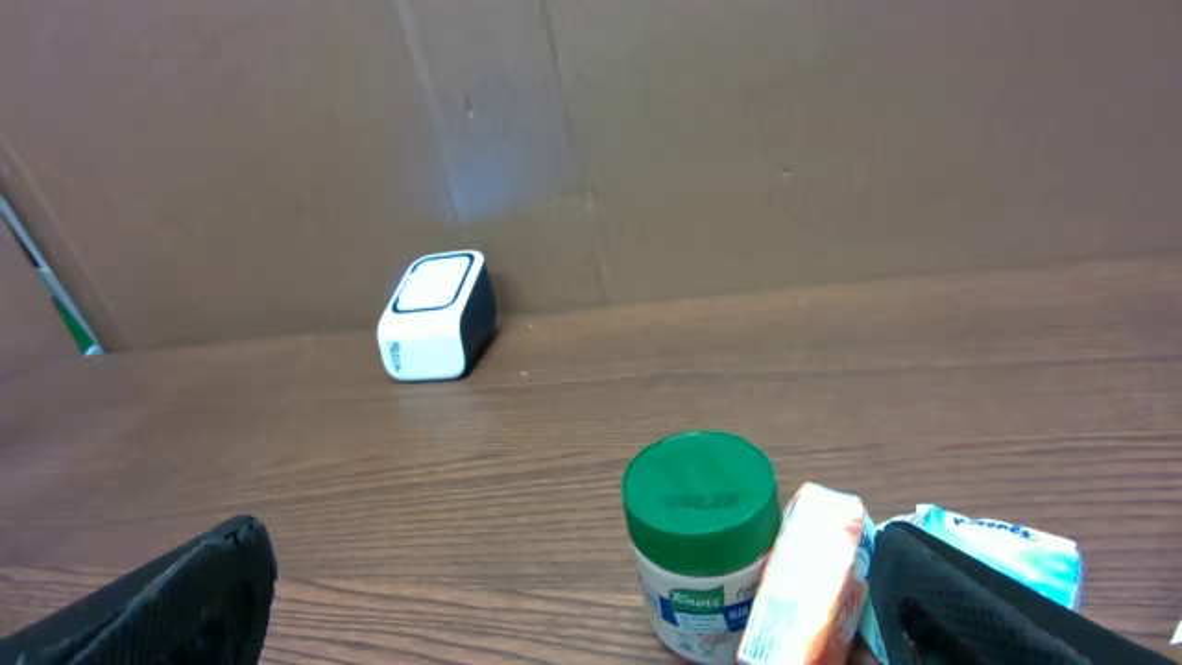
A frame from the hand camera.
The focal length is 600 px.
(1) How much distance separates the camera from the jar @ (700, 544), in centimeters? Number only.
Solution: 22.9
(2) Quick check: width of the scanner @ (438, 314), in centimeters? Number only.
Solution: 11.3
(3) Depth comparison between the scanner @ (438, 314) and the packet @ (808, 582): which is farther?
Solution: scanner
